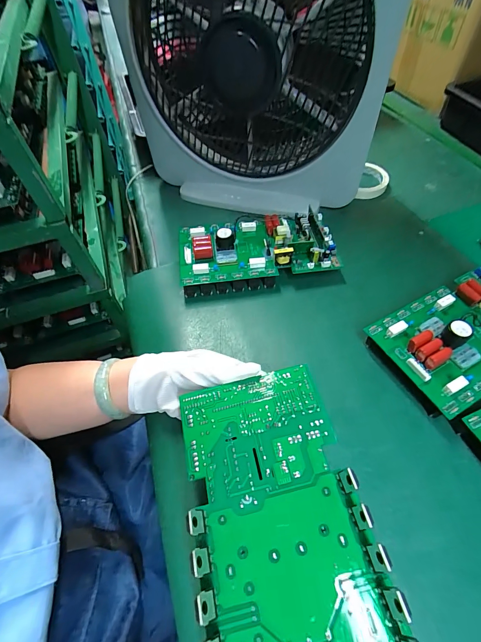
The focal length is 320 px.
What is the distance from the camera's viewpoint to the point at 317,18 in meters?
0.391

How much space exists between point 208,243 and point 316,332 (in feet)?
0.643

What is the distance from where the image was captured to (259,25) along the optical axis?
1.180 feet

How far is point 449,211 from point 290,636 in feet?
2.006

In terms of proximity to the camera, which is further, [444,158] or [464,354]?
[444,158]

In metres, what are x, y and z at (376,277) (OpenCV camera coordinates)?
(0.200, -0.064, 0.465)

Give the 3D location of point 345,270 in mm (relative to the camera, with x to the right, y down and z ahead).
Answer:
(155, -75, 465)

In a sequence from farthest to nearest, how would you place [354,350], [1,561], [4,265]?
1. [4,265]
2. [354,350]
3. [1,561]

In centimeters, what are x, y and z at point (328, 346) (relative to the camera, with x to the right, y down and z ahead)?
(11.0, 3.2, 39.5)

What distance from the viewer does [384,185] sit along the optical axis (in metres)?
0.572

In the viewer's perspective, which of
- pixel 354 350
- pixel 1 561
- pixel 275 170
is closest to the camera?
pixel 1 561

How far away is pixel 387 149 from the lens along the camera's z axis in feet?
2.121

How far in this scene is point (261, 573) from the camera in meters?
0.219

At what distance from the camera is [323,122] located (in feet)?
1.481

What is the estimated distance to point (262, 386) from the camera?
0.977ft

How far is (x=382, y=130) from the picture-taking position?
692 millimetres

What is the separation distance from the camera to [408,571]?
0.880ft

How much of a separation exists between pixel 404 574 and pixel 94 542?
0.294 meters

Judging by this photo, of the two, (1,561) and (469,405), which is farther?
(469,405)

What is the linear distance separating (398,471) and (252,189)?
0.474 m

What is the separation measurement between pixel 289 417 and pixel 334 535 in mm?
89

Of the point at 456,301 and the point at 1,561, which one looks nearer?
the point at 1,561

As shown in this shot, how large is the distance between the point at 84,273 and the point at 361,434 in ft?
1.316
